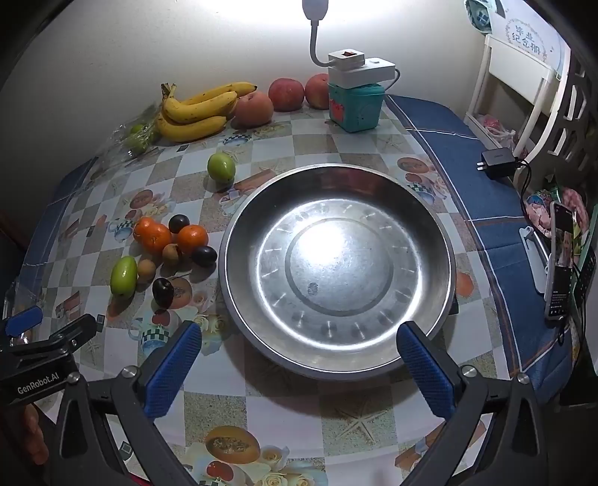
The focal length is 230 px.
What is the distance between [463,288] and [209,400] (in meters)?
0.294

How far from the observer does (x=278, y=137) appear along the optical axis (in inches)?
13.88

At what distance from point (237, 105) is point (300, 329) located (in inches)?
15.42

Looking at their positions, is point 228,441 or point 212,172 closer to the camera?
point 228,441

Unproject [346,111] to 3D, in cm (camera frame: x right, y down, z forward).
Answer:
(8.0, -24.0, 31.8)

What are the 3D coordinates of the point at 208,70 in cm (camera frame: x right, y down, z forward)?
(-20.4, -42.6, 36.6)

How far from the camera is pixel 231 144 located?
35.4 centimetres

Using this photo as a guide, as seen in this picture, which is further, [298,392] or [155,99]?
[155,99]

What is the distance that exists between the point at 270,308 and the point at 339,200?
0.155 meters

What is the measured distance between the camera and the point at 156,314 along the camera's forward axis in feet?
0.731

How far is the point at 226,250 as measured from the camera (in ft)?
0.714

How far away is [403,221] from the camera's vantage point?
250mm

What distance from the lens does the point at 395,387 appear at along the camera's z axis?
17.3 centimetres

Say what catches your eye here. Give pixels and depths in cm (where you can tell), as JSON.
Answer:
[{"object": "steel basin", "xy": [336, 261], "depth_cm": 24.0}, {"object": "charger", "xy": [497, 159]}]

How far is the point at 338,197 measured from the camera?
277 millimetres

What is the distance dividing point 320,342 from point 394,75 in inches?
16.47

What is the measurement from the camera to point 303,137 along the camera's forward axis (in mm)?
346
